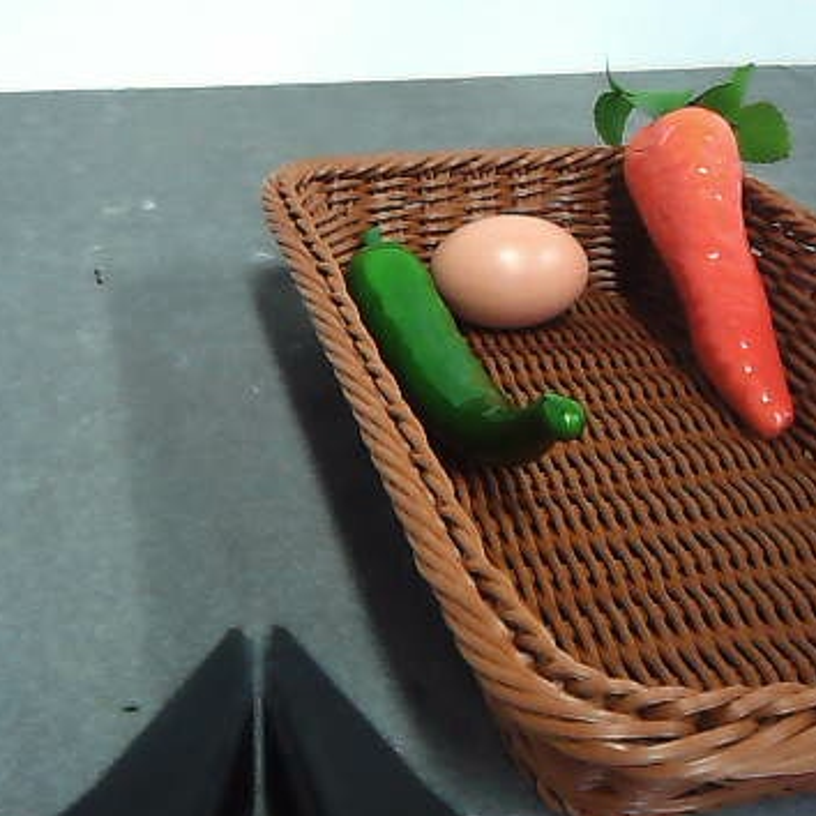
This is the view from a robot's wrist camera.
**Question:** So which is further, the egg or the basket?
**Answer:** the egg

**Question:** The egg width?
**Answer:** roughly 5.9cm

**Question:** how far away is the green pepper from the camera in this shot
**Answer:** roughly 34.5cm

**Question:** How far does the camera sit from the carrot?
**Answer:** roughly 37.5cm

